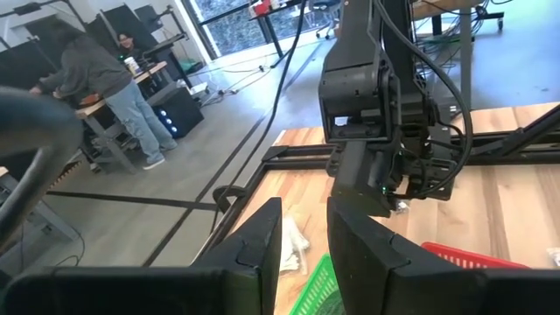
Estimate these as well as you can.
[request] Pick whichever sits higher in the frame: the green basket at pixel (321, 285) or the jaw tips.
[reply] the jaw tips
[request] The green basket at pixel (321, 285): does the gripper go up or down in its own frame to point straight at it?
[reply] down
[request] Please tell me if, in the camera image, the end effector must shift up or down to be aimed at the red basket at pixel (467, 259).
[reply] down
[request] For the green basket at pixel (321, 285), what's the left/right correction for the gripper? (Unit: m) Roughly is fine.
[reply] right: 0.05 metres
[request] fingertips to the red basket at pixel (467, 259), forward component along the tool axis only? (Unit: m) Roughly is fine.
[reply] 0.19 metres
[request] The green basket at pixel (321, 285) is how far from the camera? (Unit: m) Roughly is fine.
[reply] 0.41 metres
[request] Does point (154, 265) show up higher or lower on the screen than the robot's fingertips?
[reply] lower
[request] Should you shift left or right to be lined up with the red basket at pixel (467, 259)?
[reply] right
